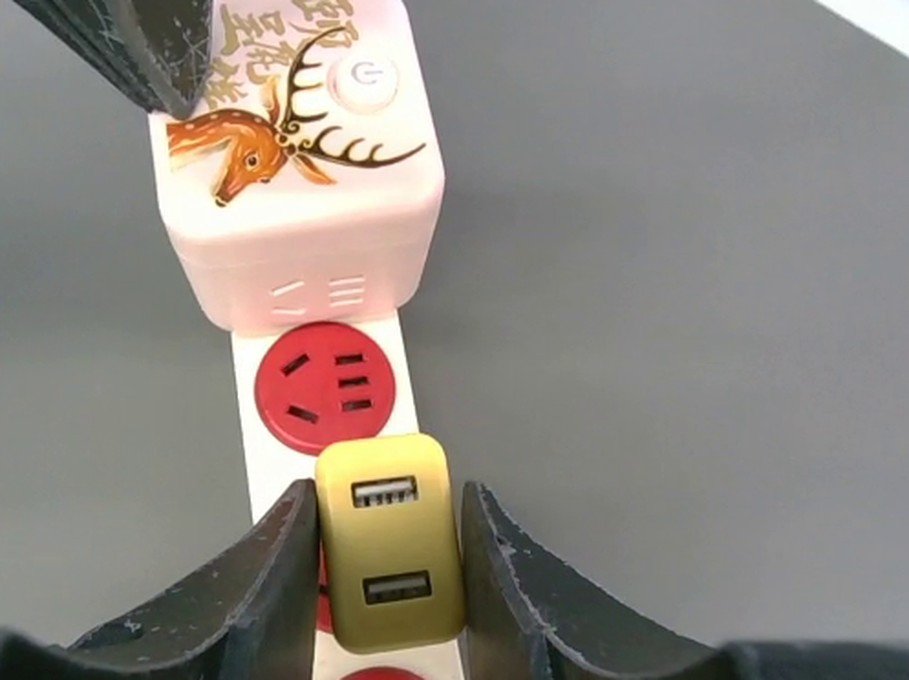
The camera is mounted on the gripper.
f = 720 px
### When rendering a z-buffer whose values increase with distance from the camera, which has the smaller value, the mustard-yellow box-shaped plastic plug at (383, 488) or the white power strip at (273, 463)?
The mustard-yellow box-shaped plastic plug.

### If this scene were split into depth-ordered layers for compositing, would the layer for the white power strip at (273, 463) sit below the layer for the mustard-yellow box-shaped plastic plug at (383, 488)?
Yes.

